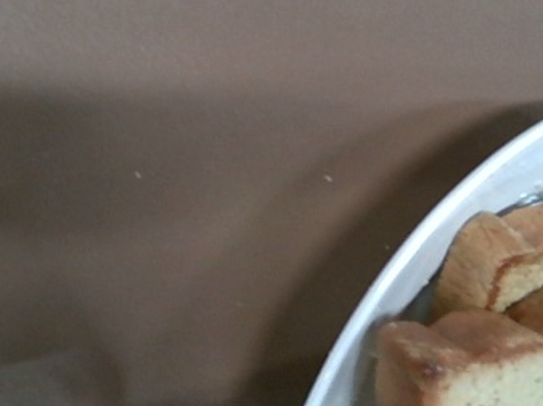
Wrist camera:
Camera distance of pixel (233, 397)? -> 0.177m
Tell me how far into the scene pixel (262, 228) sits, measured from the camera. -> 0.165m
I'd like the distance from the camera to pixel (371, 228). -> 0.184m
Of pixel (368, 225) and pixel (405, 392), which is a longer way from the camera? -> pixel (368, 225)
